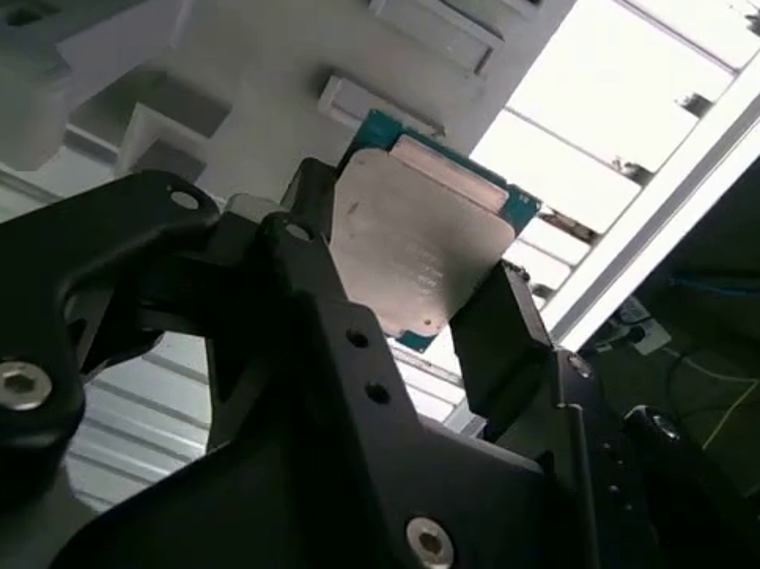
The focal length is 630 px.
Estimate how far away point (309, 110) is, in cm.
29.0
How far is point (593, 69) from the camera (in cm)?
28.0
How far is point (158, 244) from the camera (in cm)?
9.7
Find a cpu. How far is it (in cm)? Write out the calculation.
Location: (424, 245)
Edge pixels: (334, 186), (482, 279)
Apparent span = sqrt((482 - 334)**2 + (279 - 186)**2) = 175 px
Real span ~ 4.3 cm
Depth = focal length * real span / apparent span = 630 * 4.3 / 175 = 15.5 cm
